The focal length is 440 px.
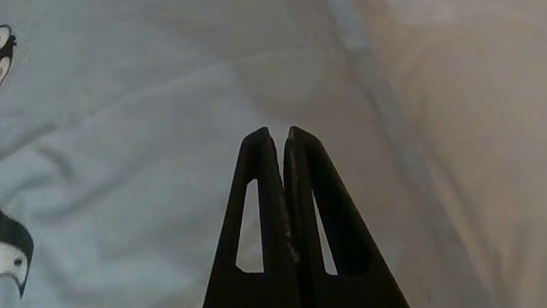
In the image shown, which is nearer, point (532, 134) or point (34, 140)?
point (34, 140)

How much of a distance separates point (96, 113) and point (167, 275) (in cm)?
8.9

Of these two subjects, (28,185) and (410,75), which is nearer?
(28,185)

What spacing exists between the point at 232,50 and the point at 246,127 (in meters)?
0.04

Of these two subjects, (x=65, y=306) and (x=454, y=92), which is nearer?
(x=65, y=306)

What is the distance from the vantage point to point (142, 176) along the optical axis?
201mm

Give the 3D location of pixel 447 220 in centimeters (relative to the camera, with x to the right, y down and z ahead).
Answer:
(11.8, 4.5, 30.5)

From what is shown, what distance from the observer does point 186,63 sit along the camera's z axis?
21.6cm

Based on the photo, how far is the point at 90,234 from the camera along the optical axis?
0.20m

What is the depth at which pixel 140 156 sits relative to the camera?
20.4 cm

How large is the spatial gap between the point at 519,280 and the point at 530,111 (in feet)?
0.37

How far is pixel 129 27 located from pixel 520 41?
269 mm

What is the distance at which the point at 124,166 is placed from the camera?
20.5cm

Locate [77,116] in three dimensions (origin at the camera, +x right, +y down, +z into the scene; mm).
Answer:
(-100, -19, 219)

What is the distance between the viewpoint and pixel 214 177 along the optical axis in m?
0.20

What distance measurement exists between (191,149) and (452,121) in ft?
0.67

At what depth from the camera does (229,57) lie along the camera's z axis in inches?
8.75

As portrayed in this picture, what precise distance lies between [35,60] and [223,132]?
0.12 meters

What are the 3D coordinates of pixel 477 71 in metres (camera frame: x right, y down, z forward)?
(0.147, -0.059, 0.326)

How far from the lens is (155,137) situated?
206 millimetres

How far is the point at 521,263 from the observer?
285 millimetres
